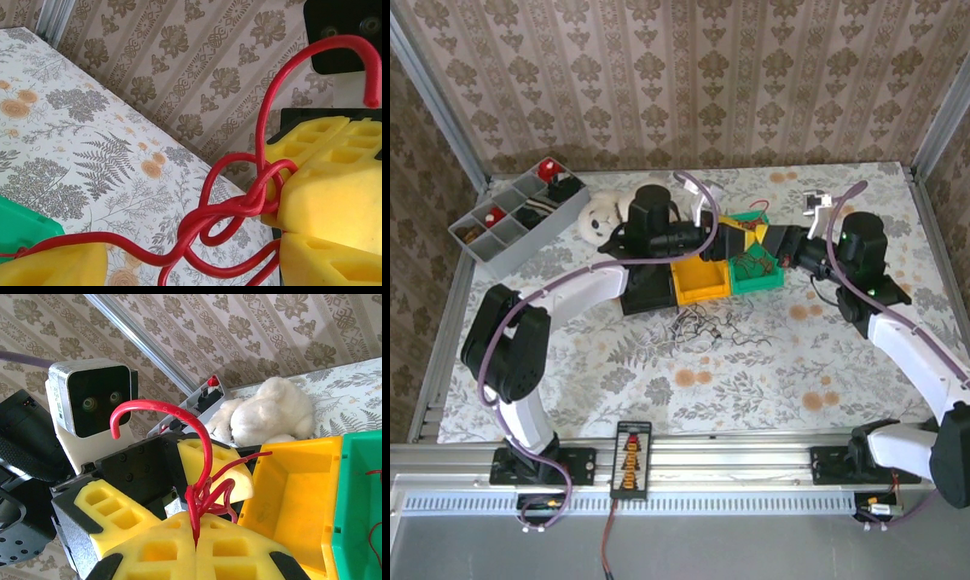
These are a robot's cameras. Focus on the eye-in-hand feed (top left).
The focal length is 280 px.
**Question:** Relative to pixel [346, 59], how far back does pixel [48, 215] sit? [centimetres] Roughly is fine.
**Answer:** 19 cm

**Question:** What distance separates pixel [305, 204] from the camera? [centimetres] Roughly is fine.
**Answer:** 9 cm

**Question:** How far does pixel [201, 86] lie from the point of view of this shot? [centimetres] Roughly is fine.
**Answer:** 61 cm

